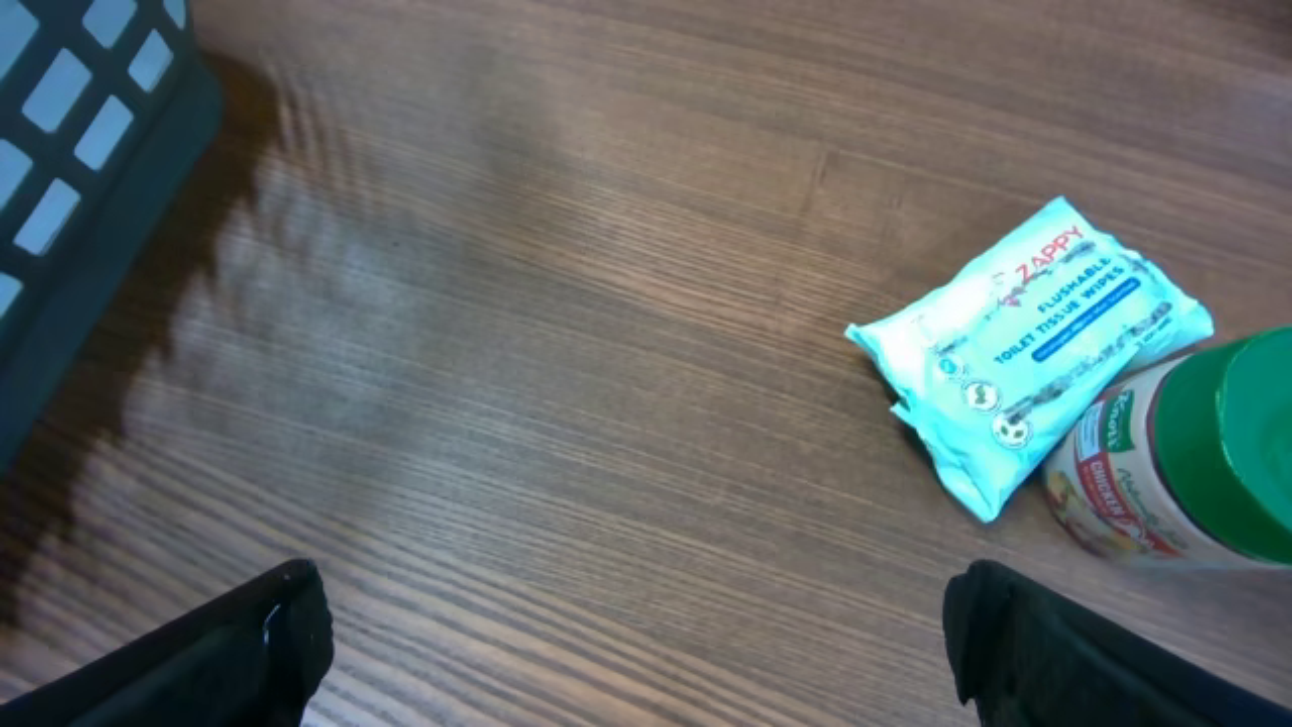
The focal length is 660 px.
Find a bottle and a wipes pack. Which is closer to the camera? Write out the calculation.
Bottle: at (1167, 467), depth ≈ 19.0 cm
Wipes pack: at (1060, 312), depth ≈ 24.2 cm
Comparison: 19.0 < 24.2
Closer to the camera: bottle
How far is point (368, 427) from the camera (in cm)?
26.1
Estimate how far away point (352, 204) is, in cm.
29.1
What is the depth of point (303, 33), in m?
0.320
